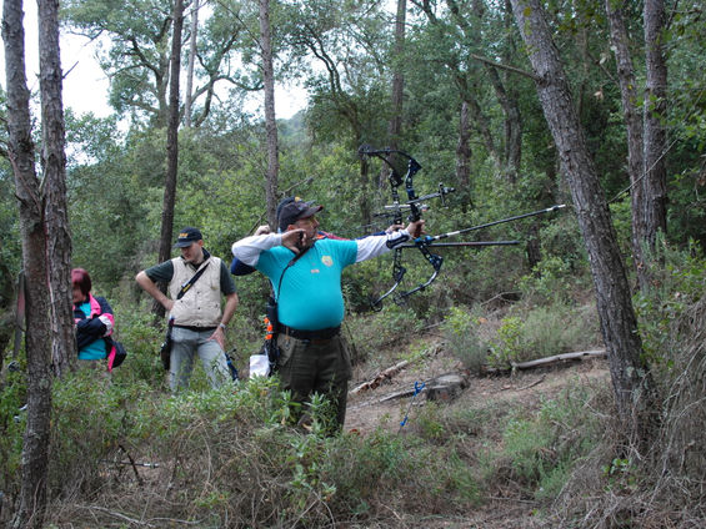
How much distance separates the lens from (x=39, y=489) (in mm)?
3945

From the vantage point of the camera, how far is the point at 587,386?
17.8ft

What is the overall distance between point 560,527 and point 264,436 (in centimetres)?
186

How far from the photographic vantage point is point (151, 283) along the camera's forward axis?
21.7 feet

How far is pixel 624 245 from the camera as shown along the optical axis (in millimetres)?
10959

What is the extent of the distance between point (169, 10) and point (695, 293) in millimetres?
30546

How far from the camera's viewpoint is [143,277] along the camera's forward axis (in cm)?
658

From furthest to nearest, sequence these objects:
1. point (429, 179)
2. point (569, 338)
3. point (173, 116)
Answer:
point (429, 179), point (173, 116), point (569, 338)

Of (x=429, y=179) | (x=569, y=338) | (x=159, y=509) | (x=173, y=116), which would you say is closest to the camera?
(x=159, y=509)

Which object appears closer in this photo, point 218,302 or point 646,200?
point 218,302

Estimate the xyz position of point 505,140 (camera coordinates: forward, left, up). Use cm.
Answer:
(1725, -406, 331)

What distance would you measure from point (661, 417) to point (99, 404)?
144 inches

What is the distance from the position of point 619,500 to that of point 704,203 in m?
4.17

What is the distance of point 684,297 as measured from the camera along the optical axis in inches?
164

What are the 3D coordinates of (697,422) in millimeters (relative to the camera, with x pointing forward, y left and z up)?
(3762, -2005, -919)

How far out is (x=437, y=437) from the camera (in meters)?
5.83

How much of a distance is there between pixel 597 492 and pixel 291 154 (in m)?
13.1

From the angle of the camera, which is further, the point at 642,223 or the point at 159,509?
the point at 642,223

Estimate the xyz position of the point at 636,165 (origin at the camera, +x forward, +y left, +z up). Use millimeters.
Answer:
(8743, -3832, 1342)

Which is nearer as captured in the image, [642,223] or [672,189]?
[642,223]

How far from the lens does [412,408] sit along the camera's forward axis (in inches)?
270

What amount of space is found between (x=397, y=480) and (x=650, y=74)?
6115mm

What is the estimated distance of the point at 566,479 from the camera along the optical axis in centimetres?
437
